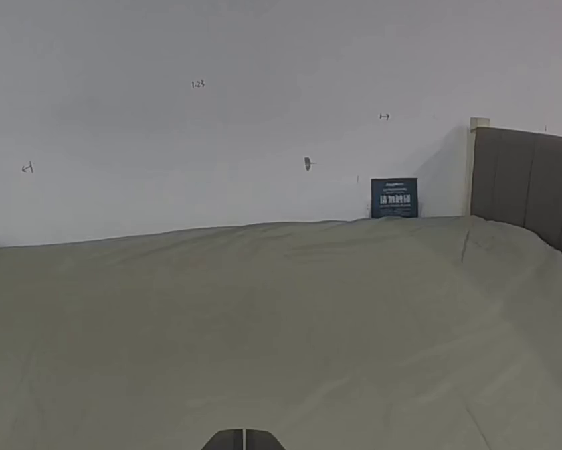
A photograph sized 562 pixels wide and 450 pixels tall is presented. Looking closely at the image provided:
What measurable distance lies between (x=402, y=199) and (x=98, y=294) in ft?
3.397

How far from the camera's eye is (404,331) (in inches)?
22.23

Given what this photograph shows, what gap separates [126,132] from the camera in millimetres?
1157

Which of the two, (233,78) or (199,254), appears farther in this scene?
(233,78)

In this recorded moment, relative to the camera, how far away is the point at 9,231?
118.1 cm

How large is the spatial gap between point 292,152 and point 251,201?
21.2cm

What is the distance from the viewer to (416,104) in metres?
1.238

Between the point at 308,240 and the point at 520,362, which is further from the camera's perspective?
the point at 308,240

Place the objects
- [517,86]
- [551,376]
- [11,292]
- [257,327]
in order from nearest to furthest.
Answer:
[551,376]
[257,327]
[11,292]
[517,86]

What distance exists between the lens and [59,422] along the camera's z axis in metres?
0.368

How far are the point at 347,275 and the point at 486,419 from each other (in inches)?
17.07

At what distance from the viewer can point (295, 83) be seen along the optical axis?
3.877 ft

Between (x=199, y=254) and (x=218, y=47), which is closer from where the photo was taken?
(x=199, y=254)

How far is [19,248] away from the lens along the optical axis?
1.048 metres

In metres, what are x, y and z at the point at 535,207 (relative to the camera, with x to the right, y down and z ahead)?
(0.689, -0.063, 0.891)

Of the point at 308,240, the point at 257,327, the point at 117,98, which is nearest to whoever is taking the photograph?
the point at 257,327

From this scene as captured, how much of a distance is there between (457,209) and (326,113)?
0.609 m

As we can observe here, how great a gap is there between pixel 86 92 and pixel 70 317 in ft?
2.700

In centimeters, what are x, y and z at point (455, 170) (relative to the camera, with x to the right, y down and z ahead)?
(64.4, -21.1, 131.2)

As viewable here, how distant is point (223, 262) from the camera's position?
885 mm

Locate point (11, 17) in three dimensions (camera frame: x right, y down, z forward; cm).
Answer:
(-91.6, -76.8, 99.4)

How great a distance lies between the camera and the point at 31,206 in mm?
1171

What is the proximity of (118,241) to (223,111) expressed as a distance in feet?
1.711
